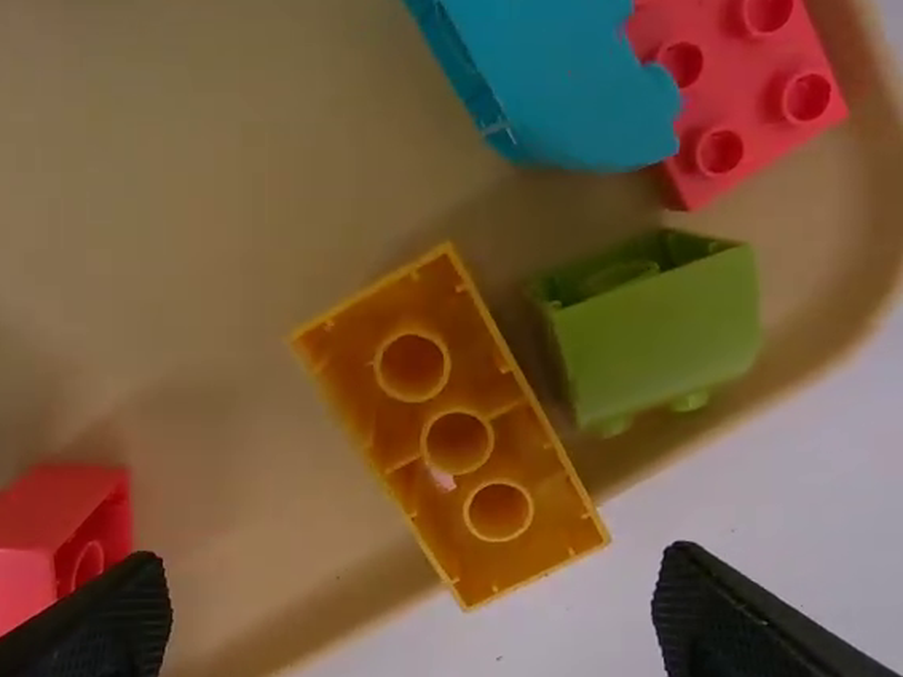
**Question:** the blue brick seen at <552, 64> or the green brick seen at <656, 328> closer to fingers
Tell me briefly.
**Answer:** Pretty sure it's the green brick.

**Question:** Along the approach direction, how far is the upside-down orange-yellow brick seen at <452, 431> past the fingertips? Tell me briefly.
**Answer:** 0.03m.

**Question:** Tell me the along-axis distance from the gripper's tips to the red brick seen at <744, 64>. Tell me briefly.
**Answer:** Roughly 0.05m.

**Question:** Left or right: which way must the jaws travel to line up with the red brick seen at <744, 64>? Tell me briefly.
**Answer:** Right, no doubt.

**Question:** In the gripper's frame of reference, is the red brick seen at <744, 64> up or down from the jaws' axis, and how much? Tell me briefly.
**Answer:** About 0.07m up.

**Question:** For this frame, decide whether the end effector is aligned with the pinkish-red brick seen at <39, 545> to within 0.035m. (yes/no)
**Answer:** No

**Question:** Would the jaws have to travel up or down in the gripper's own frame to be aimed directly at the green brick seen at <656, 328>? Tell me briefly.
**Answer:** It's up in the gripper's frame.

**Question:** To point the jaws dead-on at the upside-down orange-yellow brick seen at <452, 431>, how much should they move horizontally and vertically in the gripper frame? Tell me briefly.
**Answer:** 0.01m to the right and 0.01m up, roughly.

